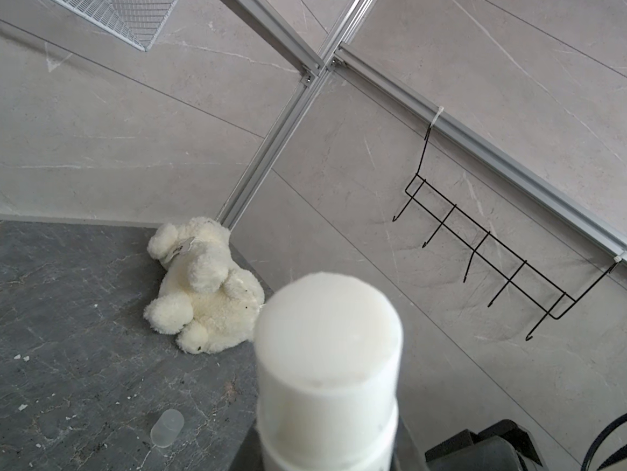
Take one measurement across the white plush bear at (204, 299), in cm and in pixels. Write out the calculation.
Actual span ≈ 20.4 cm
Edge pixels: (201, 352), (209, 218)
Span in pixels = sqrt((209 - 201)^2 + (352 - 218)^2) = 134 px
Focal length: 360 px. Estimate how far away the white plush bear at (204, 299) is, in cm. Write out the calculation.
Depth = focal length * actual span / span in pixels = 360 * 20.4 / 134 = 54.8 cm
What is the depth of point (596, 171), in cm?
59.8
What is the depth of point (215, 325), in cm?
50.4
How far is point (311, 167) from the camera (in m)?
0.828
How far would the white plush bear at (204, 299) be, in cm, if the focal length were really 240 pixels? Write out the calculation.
Depth = focal length * actual span / span in pixels = 240 * 20.4 / 134 = 36.5 cm
